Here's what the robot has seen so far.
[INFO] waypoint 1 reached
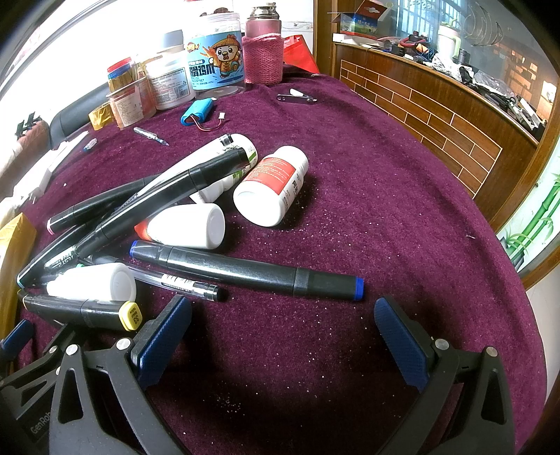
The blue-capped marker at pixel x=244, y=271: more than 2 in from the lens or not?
Yes
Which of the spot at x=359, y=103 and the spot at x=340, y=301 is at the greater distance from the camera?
The spot at x=359, y=103 is farther.
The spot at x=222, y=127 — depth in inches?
Somewhere near 9.5 in.
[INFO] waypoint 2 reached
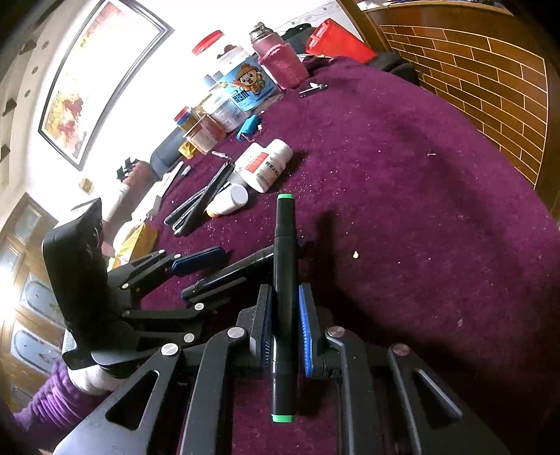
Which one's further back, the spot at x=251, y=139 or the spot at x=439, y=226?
The spot at x=251, y=139 lies farther out.
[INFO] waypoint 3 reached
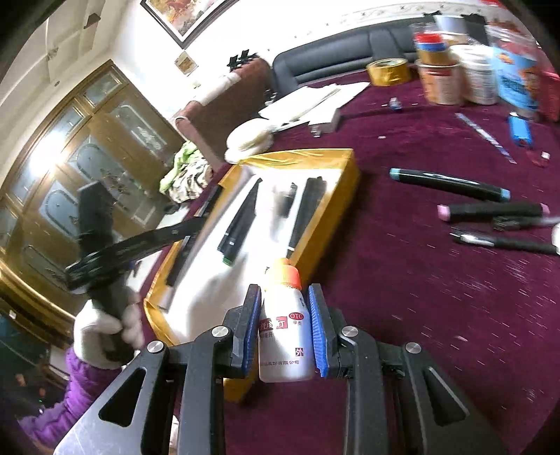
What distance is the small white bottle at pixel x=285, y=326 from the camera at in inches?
Estimated at 3.6 in.
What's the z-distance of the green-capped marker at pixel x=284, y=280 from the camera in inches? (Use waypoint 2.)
It's roughly 4.6 in from the lens.
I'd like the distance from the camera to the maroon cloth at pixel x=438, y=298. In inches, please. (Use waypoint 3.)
5.4 in or so.
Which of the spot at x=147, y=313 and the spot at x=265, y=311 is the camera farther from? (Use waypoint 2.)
I'd go with the spot at x=147, y=313.
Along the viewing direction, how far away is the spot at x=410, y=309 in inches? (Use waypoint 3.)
About 5.8 in.
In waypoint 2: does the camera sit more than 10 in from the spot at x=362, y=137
No
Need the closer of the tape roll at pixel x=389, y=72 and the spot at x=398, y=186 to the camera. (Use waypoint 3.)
The spot at x=398, y=186 is closer to the camera.
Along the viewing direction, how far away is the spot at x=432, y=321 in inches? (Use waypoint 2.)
Close to 3.3 in.
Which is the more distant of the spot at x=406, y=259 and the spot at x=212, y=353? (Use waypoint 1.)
My answer is the spot at x=406, y=259.
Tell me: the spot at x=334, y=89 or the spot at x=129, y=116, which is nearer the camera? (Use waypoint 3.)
The spot at x=334, y=89 is closer.
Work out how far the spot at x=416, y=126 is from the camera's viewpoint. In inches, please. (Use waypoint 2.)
The depth is 5.7 in.
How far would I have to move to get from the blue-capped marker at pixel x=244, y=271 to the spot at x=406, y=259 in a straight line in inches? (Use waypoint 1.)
About 4.6 in.
